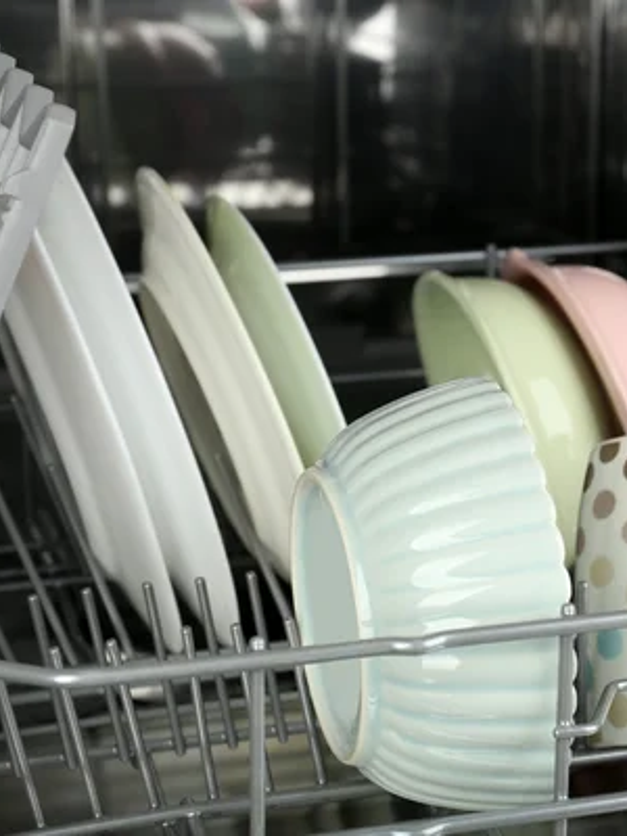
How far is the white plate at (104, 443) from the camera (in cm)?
67.0
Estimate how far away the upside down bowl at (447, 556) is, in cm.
55.8
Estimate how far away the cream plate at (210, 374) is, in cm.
72.1
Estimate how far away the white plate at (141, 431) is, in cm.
68.2
